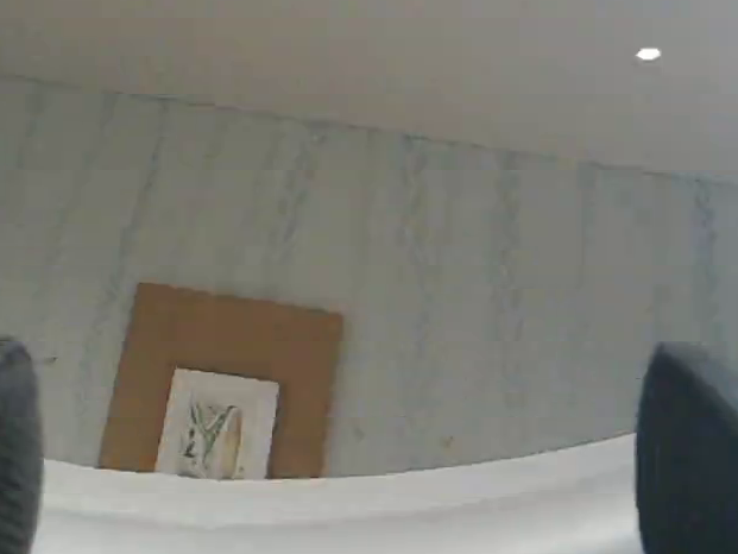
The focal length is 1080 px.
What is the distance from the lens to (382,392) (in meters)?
4.683

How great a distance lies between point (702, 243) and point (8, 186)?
10.110 ft

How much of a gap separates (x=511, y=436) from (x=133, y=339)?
167.7cm

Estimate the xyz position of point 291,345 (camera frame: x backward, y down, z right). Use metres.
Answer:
(-4.787, 0.296, -0.339)

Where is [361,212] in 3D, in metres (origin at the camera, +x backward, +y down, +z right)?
(-4.825, -0.289, -0.032)

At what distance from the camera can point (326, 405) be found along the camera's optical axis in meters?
4.729

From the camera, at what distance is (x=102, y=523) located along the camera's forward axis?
46.47 inches

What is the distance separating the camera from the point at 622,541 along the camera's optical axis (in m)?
1.139

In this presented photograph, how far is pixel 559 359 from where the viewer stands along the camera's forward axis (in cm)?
463.2

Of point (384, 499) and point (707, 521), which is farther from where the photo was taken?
point (384, 499)

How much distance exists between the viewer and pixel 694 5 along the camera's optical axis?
10.706ft

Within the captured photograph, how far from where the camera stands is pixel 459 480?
119.0cm

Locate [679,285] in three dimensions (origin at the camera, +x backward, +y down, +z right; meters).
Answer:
(-4.573, 0.031, 1.287)

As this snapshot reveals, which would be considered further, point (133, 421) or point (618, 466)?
point (133, 421)

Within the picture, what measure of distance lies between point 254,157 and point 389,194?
0.644m

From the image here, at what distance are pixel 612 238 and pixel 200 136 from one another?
1.914 m

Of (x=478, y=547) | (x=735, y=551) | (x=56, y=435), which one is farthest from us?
(x=56, y=435)

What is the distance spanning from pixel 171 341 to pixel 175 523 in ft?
12.069

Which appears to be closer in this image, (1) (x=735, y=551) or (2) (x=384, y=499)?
(1) (x=735, y=551)

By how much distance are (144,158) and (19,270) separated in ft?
2.432

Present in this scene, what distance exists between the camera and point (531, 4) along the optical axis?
3437 mm

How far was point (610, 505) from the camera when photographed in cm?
114.9

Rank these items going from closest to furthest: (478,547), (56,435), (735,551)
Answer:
(735,551), (478,547), (56,435)
